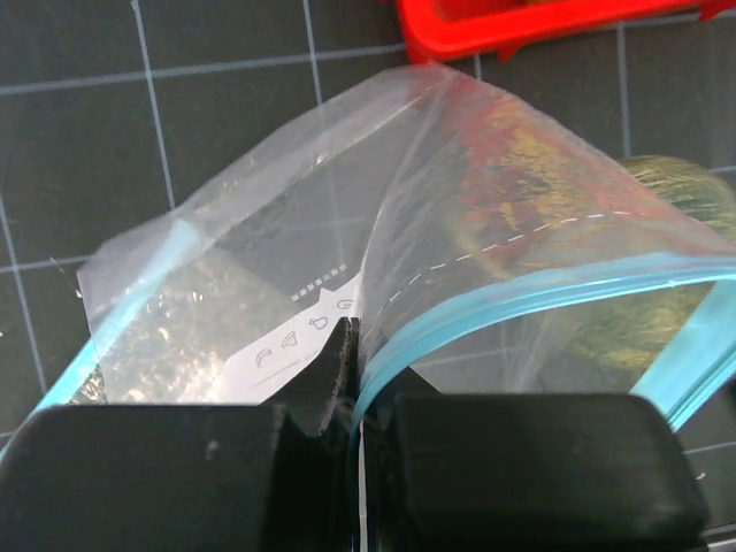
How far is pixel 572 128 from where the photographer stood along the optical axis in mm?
315

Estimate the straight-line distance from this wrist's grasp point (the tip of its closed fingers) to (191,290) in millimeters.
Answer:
190

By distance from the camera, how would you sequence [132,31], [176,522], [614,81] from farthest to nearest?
[614,81]
[132,31]
[176,522]

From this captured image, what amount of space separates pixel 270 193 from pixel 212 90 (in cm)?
7.4

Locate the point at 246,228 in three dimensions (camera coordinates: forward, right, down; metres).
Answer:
(0.299, -0.081, -0.033)

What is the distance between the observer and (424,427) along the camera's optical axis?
3.4cm

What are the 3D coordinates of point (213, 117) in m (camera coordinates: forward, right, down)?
(0.289, -0.100, -0.103)

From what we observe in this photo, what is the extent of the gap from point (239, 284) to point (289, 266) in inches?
1.39

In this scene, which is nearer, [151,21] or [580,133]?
[151,21]

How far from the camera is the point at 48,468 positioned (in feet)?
0.103

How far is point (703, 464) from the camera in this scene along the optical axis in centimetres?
35.7

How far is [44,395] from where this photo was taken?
0.297m

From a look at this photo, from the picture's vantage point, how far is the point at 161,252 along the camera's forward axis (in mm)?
295

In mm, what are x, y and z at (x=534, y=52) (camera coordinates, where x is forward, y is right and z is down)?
(305, 113, -154)

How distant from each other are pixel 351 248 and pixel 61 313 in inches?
7.66

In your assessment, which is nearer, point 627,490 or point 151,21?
point 627,490

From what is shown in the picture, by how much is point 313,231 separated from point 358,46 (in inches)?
4.89

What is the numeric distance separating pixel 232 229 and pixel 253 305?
0.052m

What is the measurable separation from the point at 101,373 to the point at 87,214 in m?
0.105

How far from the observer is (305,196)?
0.987ft

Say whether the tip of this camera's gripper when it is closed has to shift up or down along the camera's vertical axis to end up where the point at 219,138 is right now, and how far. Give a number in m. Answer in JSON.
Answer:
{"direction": "up", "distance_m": 0.109}

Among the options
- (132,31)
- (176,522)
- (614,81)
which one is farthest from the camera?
(614,81)

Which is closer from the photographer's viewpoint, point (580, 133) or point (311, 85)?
point (311, 85)

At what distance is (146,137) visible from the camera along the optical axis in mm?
286

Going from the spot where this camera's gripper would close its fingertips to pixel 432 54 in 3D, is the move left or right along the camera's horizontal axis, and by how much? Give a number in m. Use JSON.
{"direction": "right", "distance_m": 0.036}

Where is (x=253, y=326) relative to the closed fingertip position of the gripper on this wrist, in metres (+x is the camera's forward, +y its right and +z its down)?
(0.152, -0.074, 0.013)

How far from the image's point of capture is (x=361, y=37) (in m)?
0.292
